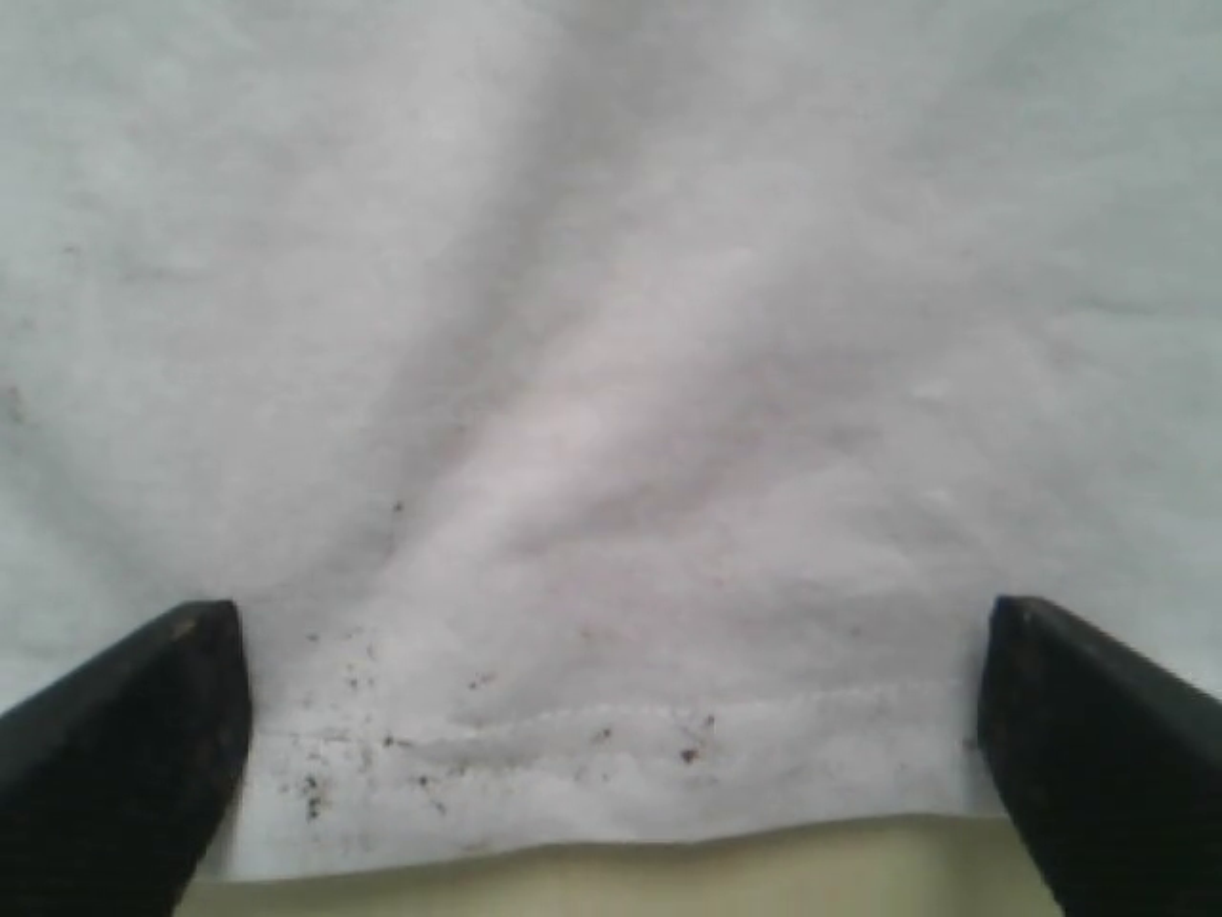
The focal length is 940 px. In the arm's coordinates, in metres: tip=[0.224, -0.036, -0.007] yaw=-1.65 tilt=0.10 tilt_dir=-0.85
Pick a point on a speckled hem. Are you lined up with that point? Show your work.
Speckled hem: pixel (575, 736)
Going straight down, the gripper lands at: (621, 666)
Gap right in the image ≈ -0.006 m
Gap up in the image ≈ -0.009 m
Image right, in the arm's axes = (cos(yaw), sin(yaw)) = (cos(-1.65), sin(-1.65)) = (-0.079, -0.997)
Image up, in the arm's axes = (-sin(yaw), cos(yaw)) = (0.997, -0.079)
Move = gap right · image right + gap up · image up = -0.006 · (-0.079, -0.997) + (-0.009) · (0.997, -0.079) = (-0.008, 0.007) m
New position = tip + move = (0.224, -0.036) + (-0.008, 0.007) = (0.216, -0.029) m
Distance to move = √((-0.008)² + 0.007²) = 0.011 m
Lined up (within 0.02 m)? 0.011 < 0.02, so yes
